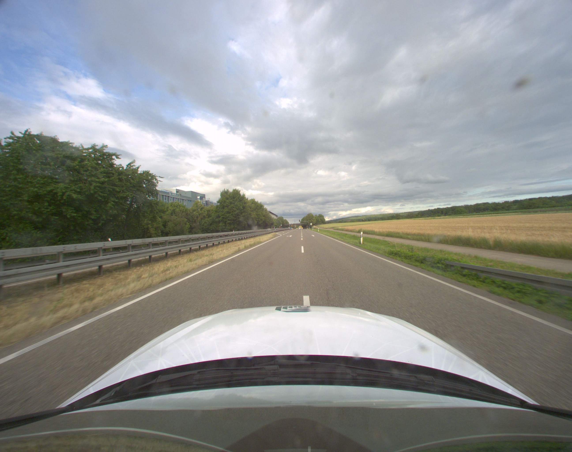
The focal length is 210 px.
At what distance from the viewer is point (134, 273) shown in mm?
7631

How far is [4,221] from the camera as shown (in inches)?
567

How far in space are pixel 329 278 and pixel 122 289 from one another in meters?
5.55

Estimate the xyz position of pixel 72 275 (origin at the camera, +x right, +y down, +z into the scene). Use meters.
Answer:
(-7.75, 1.80, 7.63)

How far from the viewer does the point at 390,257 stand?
9941 millimetres

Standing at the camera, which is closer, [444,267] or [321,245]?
[444,267]

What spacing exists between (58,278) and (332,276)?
330 inches

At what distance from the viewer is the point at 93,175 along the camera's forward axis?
1842 centimetres

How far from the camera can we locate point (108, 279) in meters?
7.04

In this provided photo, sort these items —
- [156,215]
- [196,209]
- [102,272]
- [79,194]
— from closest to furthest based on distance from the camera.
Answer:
[102,272], [79,194], [156,215], [196,209]

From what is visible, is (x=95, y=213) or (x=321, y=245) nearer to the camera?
(x=321, y=245)

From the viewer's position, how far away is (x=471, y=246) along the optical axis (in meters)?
16.7

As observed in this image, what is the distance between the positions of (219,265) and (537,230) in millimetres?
24377

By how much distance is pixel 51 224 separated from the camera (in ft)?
57.1

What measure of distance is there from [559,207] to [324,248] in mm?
75330

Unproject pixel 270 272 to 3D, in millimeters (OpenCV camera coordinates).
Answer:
(-629, 1559, 7011)

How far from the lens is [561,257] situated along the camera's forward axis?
1114 cm

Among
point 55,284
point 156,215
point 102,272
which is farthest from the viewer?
point 156,215

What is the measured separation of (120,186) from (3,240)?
27.5 ft

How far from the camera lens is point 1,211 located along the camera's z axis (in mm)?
14778

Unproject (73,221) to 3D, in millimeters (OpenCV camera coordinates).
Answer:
(-19019, -256, 18776)

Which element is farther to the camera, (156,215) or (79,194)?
(156,215)

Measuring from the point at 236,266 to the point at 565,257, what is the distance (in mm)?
16382
